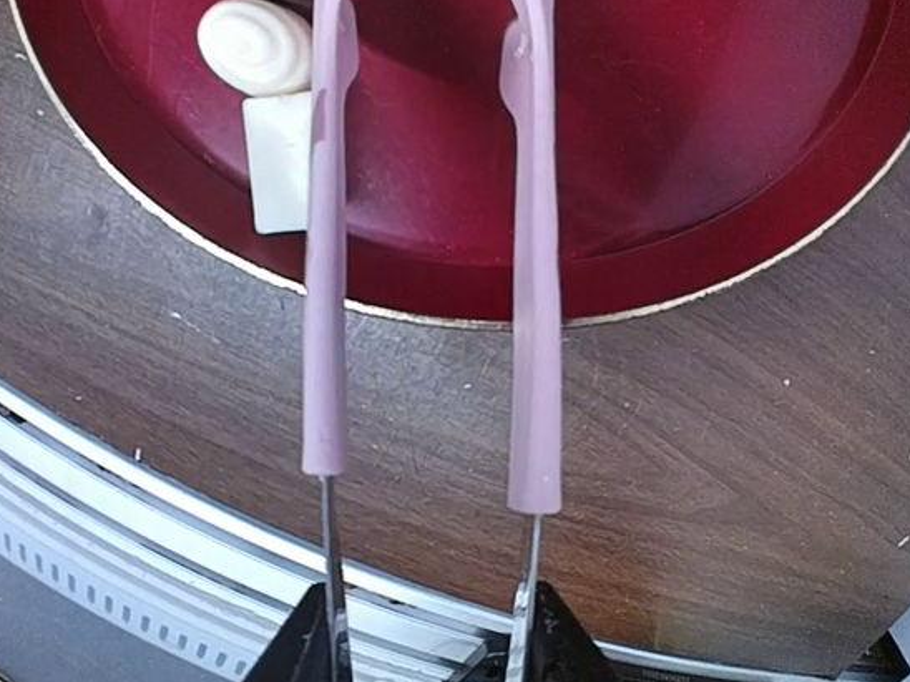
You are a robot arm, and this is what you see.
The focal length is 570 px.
Which way, left or right, should you tell someone standing in front of the camera and facing it to turn so the red plate seen at 751,57 is straight ahead?
left
To keep a napkin apart from the red plate seen at 751,57, which side of the photo, left or right, should it be placed on?
left
